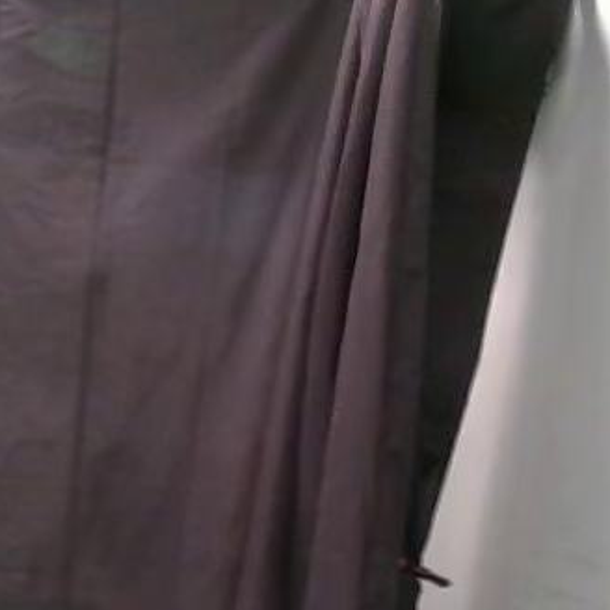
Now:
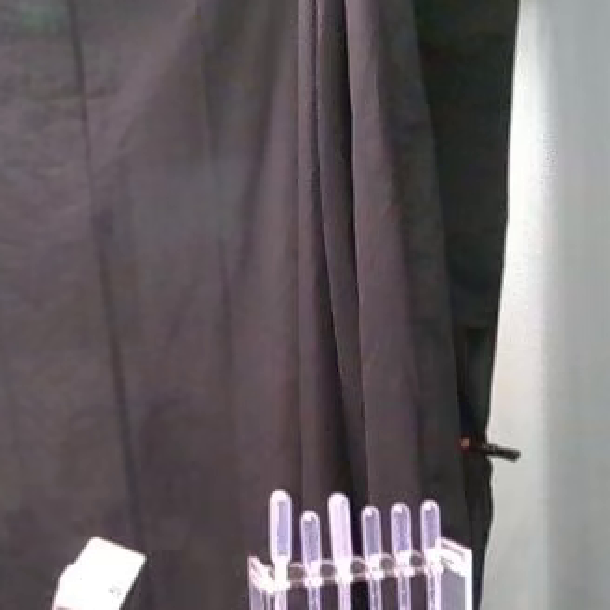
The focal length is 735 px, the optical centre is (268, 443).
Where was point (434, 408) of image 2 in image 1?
[382, 535]
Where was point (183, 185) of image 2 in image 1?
[182, 263]
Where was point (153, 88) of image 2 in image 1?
[173, 167]
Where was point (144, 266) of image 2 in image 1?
[128, 332]
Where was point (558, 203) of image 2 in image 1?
[525, 358]
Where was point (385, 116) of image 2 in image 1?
[390, 257]
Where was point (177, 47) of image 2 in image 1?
[204, 135]
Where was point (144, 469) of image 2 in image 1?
[85, 528]
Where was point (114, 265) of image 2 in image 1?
[99, 324]
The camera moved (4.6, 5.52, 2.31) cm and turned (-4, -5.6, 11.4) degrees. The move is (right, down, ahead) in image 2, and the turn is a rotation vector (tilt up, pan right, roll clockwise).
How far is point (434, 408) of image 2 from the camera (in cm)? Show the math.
In image 1: (382, 535)
Lens distortion: small
Without the rotation = (382, 535) rotated by (4, 5.6, -11.4) degrees = (467, 453)
Disparity in y = 453 - 408 = 45 px
Pixels from centre = 453 - 443 = 10 px
Depth = (focal length * move down - pixels from centre * move ahead) / disparity = (735 * 5.52 - 10 * 2.31) / 45 = (4057.2 - 23.1) / 45 = 4034.1 / 45 = 89.6 cm
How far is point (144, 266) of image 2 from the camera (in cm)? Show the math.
In image 1: (128, 332)
Lens distortion: small
Without the rotation = (128, 332) rotated by (4, 5.6, -11.4) degrees = (176, 304)
Disparity in y = 304 - 266 = 38 px
Pixels from centre = 304 - 443 = -139 px
Depth = (focal length * move down - pixels from centre * move ahead) / disparity = (735 * 5.52 - (-139) * 2.31) / 38 = (4057.2 - (-321.09)) / 38 = 4378.29 / 38 = 115.2 cm
